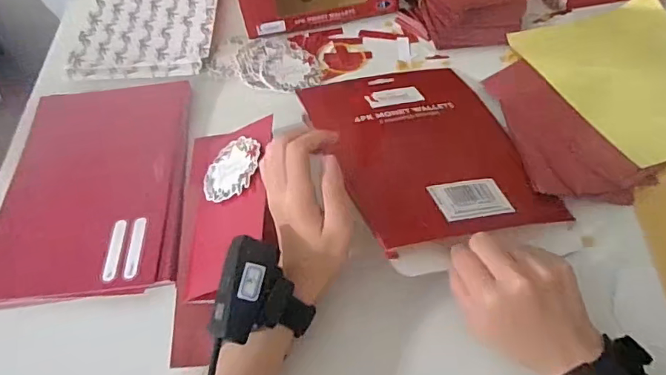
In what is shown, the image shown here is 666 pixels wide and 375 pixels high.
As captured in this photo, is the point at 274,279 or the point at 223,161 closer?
the point at 274,279

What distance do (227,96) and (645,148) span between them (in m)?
0.445

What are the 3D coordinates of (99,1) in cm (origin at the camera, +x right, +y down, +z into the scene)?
(-33.0, -26.3, 69.5)

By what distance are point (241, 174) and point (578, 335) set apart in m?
0.295

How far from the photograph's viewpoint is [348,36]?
2.120ft

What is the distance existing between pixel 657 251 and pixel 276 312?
0.331 m

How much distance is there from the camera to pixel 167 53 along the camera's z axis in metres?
0.615

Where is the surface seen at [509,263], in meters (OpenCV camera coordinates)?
(0.123, 0.052, 0.351)

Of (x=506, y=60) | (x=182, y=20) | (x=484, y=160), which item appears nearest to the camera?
(x=484, y=160)

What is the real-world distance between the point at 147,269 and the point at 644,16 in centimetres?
64.2

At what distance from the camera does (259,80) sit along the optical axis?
590 millimetres

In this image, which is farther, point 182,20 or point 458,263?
point 182,20

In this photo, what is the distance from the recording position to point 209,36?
0.632m

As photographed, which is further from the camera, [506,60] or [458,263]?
[506,60]

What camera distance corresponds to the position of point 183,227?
1.573 feet

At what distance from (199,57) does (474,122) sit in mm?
340

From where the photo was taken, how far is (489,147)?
1.603 feet

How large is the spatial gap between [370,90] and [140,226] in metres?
0.272

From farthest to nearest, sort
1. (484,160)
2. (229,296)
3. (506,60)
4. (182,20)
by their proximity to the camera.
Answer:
(182,20) > (506,60) > (484,160) > (229,296)

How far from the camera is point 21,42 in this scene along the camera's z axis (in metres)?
0.867

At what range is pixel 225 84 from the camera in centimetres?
59.1

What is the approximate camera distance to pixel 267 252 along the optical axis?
352 millimetres

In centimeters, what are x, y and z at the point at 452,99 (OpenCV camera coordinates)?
(12.8, -9.5, 53.6)
